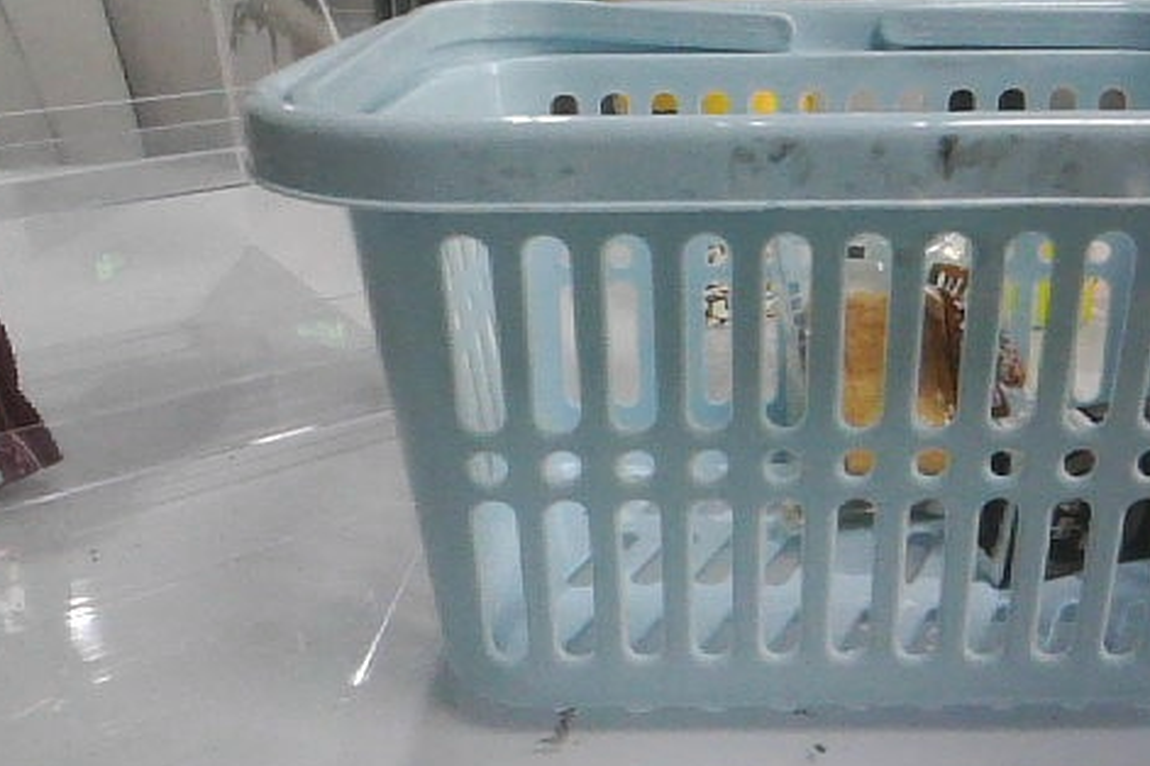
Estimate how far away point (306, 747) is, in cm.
34.8
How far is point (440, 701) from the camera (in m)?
0.367
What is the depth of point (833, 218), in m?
0.280
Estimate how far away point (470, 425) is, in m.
0.305
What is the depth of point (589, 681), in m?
0.341
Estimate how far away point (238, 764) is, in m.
0.340
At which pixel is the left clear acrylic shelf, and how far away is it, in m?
(167, 315), 0.674 m
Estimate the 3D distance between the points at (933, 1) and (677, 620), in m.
0.265
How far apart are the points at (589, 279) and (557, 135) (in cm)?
4.3
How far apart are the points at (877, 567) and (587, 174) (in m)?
0.135
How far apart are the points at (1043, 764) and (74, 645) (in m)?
0.308
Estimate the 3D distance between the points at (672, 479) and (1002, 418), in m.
0.086
